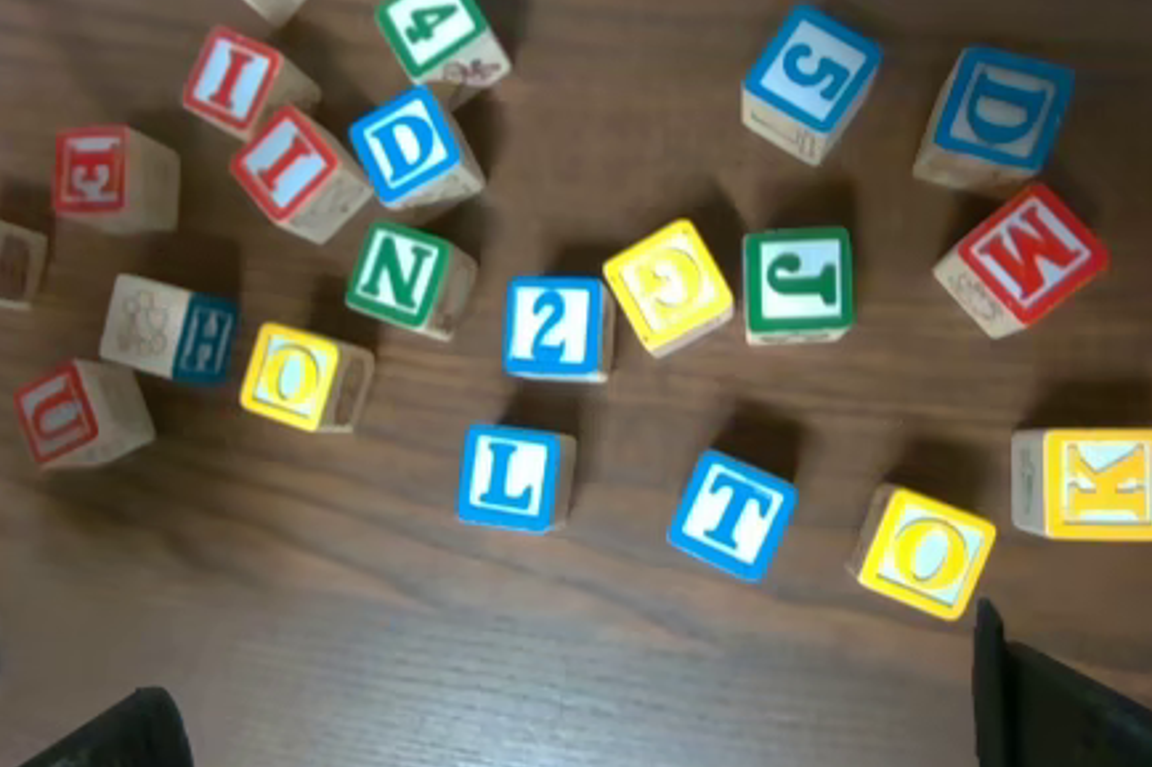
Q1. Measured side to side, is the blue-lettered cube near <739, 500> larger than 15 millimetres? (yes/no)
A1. yes

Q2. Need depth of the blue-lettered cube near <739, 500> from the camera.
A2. Close to 253 millimetres.

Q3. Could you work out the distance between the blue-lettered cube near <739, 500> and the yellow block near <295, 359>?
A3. Straight line: 149 millimetres.

